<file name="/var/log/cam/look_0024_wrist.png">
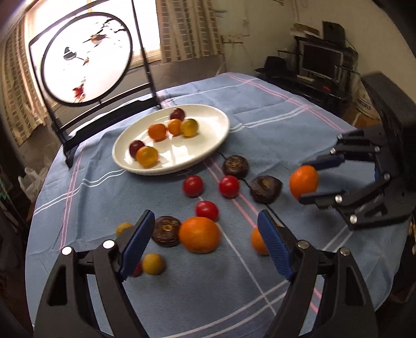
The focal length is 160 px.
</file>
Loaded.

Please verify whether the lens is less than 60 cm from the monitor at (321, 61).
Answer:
no
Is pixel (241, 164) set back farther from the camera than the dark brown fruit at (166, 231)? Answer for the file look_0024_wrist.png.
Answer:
yes
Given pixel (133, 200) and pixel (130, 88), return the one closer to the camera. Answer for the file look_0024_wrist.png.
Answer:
pixel (133, 200)
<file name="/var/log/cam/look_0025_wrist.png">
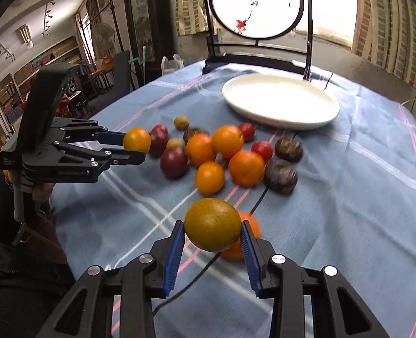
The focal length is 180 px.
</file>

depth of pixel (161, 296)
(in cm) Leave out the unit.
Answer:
5.8
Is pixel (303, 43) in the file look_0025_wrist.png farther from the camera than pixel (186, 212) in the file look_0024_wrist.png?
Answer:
yes
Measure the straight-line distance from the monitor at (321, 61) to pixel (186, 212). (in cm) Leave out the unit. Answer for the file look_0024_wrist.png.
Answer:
159.3
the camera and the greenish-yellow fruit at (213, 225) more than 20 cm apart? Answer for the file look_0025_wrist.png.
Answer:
no
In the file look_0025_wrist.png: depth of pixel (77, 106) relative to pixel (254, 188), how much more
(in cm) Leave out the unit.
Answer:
239.8
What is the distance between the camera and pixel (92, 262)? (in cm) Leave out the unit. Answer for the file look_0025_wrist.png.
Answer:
15.7
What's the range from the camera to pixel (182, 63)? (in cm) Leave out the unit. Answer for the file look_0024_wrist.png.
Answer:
97.6
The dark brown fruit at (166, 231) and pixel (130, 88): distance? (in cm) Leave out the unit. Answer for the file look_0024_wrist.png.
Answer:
112.4
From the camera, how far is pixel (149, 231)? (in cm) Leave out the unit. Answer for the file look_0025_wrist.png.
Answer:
18.7
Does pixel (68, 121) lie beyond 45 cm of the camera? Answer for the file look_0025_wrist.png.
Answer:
no
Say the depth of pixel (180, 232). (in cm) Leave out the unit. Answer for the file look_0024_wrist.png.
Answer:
16.2
